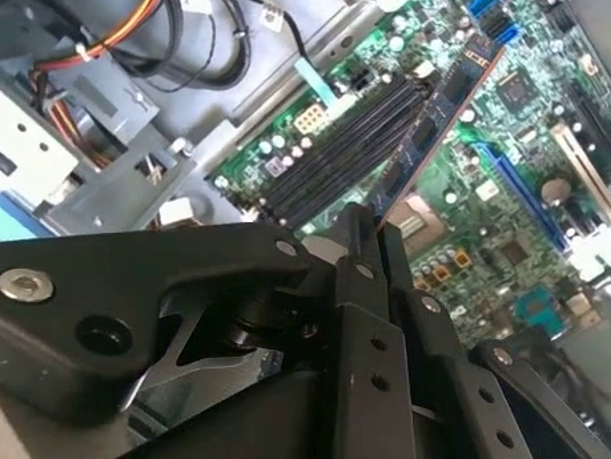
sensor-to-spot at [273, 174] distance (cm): 36.6
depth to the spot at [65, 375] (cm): 6.4
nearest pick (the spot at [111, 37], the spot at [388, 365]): spot at [388, 365]
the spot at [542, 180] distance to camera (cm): 35.4
